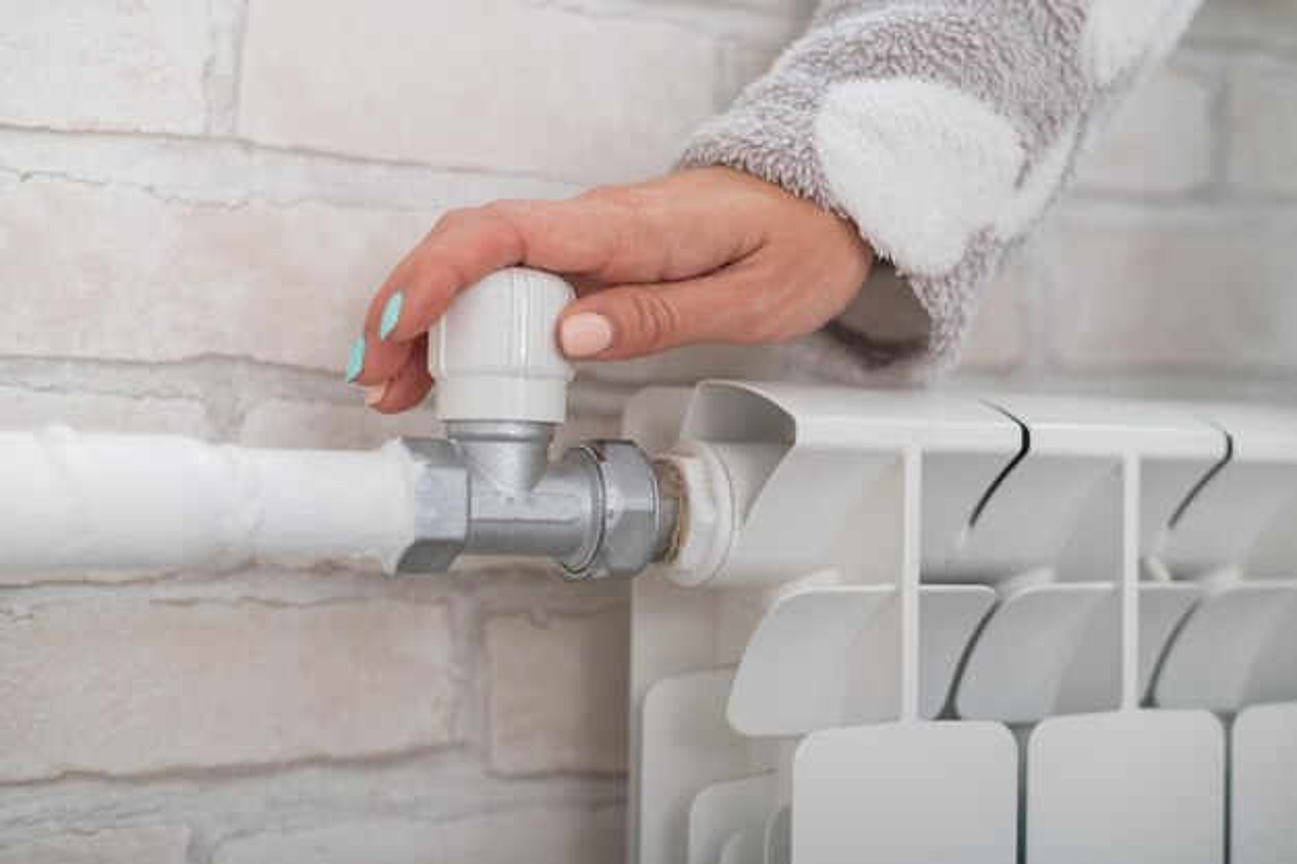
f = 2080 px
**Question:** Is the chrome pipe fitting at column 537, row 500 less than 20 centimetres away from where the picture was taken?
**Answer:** no

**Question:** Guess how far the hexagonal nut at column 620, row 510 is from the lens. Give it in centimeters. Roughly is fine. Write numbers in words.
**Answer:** fifty-seven centimetres

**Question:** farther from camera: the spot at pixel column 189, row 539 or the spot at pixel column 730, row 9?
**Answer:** the spot at pixel column 730, row 9

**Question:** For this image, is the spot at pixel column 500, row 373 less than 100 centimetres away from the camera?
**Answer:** yes

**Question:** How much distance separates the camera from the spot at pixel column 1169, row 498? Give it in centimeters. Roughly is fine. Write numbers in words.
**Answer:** sixty-four centimetres

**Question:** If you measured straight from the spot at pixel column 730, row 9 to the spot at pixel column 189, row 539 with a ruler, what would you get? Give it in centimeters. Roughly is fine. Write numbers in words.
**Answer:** thirty centimetres

